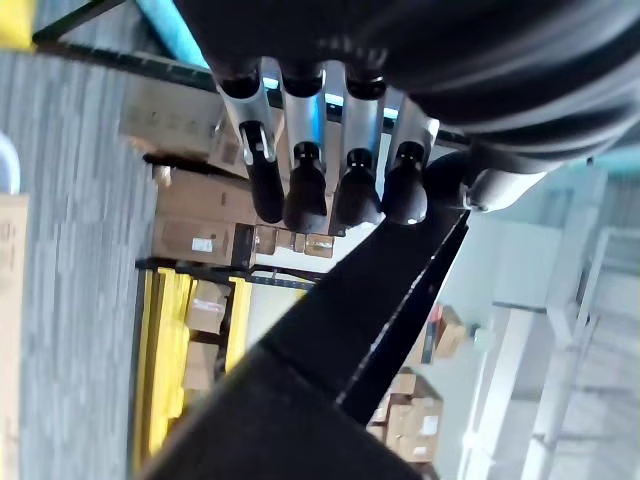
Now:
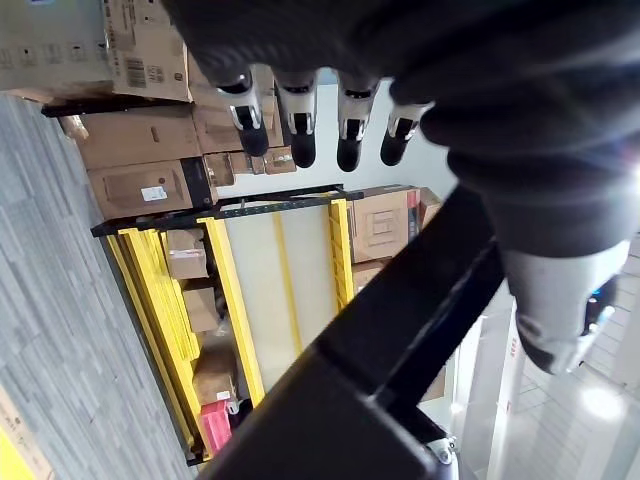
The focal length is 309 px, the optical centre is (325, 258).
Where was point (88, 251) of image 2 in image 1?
[125, 279]
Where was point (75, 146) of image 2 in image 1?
[156, 190]
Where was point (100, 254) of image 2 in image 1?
[133, 285]
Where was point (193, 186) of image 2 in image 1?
[238, 247]
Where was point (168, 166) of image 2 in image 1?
[224, 226]
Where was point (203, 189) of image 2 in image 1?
[245, 252]
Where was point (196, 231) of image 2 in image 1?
[225, 288]
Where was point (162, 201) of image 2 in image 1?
[206, 253]
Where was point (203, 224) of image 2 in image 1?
[233, 283]
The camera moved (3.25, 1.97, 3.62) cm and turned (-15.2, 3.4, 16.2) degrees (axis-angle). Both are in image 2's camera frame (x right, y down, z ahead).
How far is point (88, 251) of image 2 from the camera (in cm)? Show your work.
Match in image 1: (125, 279)
Lens distortion: small
Corrected for the turn = (125, 279) rotated by (15.2, -3.4, -16.2) degrees = (102, 257)
Parallax in x = 102 - 88 = 14 px
Pixels from centre = 102 - 325 = -223 px
Depth = (focal length × move right - pixels from centre × move ahead) / parallax = (309 × 3.25 - (-223) × 3.62) / 14 = (1004.25 - (-807.26)) / 14 = 1811.51 / 14 = 129.4 cm
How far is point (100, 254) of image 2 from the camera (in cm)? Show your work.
Match in image 1: (133, 285)
Lens distortion: small
Corrected for the turn = (133, 285) rotated by (15.2, -3.4, -16.2) degrees = (113, 260)
Parallax in x = 113 - 100 = 13 px
Pixels from centre = 113 - 325 = -212 px
Depth = (focal length × move right - pixels from centre × move ahead) / parallax = (309 × 3.25 - (-212) × 3.62) / 13 = (1004.25 - (-767.44)) / 13 = 1771.69 / 13 = 136.3 cm
